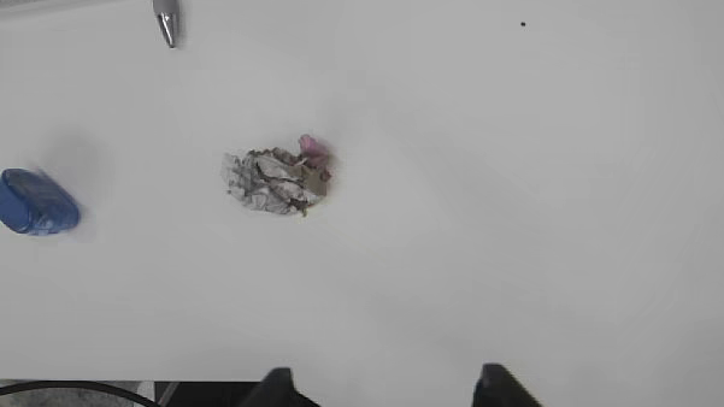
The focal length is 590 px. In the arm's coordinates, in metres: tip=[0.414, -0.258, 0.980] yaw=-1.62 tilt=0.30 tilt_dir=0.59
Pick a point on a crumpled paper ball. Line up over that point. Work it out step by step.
Crumpled paper ball: pixel (280, 178)
Where the gripper would land: (441, 239)
Error right in the image ≈ -0.082 m
Error up in the image ≈ 0.031 m
Image right, in the arm's axes = (cos(yaw), sin(yaw)) = (cos(-1.62), sin(-1.62)) = (-0.049, -0.999)
Image up, in the arm's axes = (-sin(yaw), cos(yaw)) = (0.999, -0.049)
Move = error right × image right + error up × image up = -0.082 × (-0.049, -0.999) + 0.031 × (0.999, -0.049) = (0.035, 0.080) m
Goal = tip + move = (0.414, -0.258) + (0.035, 0.080) = (0.449, -0.178) m
Distance to move = √(0.035² + 0.080²) = 0.087 m
Lined up before the move (within 0.02 m)? 0.087 ≥ 0.02, so no
